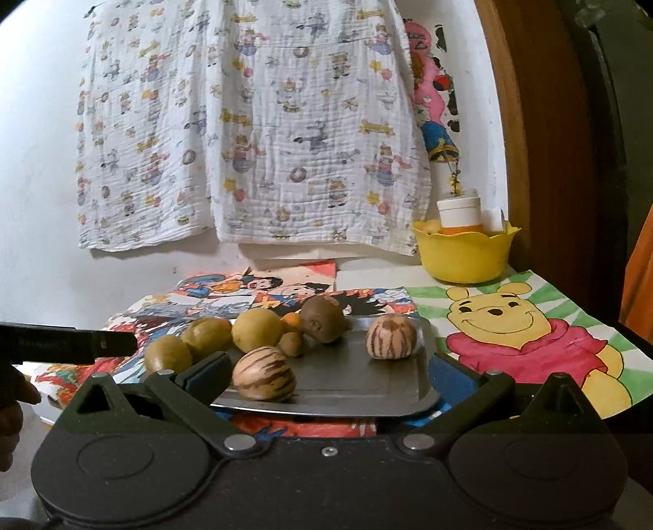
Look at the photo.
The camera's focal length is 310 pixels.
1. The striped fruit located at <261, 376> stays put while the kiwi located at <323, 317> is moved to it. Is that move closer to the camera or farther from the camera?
closer
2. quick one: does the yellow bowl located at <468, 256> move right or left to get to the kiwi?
left
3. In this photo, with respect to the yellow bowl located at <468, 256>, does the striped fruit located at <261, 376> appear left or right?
left
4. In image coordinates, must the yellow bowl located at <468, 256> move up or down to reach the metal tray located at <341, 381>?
down
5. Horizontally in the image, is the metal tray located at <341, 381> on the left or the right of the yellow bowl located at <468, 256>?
left
